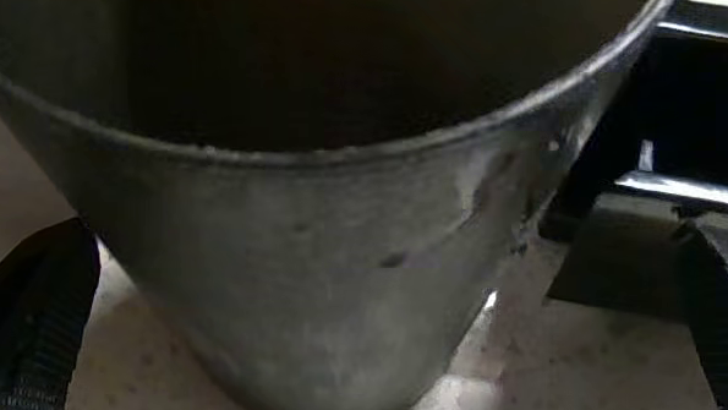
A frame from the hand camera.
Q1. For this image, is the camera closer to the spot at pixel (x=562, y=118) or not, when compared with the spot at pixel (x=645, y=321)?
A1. yes

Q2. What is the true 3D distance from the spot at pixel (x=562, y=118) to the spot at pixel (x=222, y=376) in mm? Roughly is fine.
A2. about 86 mm

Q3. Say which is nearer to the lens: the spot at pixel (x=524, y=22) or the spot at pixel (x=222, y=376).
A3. the spot at pixel (x=524, y=22)

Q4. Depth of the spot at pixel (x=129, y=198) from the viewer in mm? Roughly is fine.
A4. about 66 mm

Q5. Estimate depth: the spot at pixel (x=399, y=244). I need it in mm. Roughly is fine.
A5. about 72 mm

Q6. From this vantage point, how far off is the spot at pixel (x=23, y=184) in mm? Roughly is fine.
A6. about 271 mm

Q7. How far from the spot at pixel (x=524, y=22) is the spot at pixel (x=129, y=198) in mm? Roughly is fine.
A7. about 65 mm

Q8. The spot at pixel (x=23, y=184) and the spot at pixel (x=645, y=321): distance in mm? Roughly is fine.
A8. about 206 mm

